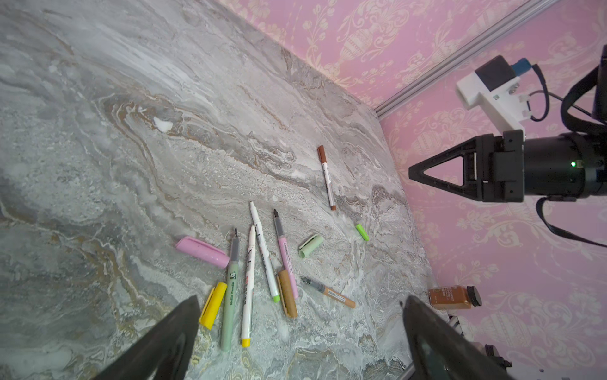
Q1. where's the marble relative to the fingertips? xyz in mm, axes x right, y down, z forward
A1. (-174, -131, 180)

